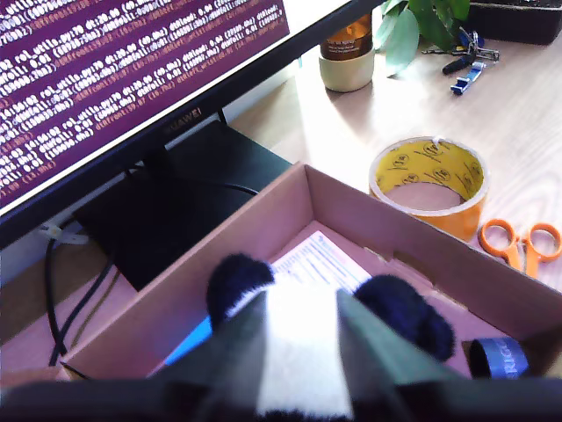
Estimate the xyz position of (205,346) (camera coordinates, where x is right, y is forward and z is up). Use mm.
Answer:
(-20, 94, -30)

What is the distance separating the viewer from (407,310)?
225mm

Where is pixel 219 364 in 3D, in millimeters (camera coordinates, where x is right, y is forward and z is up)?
(-15, 86, -31)

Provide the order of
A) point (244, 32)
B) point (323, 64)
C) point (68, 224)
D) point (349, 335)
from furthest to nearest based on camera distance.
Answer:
point (323, 64) > point (68, 224) > point (244, 32) > point (349, 335)

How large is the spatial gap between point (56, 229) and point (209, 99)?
21.2 cm

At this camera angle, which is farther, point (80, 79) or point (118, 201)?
point (118, 201)

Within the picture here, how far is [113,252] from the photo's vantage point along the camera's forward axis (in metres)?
0.353

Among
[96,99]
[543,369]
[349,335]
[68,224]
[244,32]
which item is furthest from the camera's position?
[68,224]

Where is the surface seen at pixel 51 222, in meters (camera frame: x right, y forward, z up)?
(-0.229, 0.383, -0.004)

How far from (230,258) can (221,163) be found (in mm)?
167

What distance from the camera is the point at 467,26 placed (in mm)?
487

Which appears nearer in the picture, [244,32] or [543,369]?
[543,369]

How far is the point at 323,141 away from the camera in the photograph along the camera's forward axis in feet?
1.398

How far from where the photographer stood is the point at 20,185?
0.229m

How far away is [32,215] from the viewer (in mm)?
239

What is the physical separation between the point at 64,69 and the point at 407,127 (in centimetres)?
31.7

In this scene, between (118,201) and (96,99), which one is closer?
(96,99)

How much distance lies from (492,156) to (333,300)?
314mm

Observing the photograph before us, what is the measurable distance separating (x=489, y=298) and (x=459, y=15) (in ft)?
1.206

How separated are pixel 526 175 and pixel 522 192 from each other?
22 millimetres

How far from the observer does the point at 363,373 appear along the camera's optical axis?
0.318ft

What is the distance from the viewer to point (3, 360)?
0.309 m

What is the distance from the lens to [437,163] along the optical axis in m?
0.338
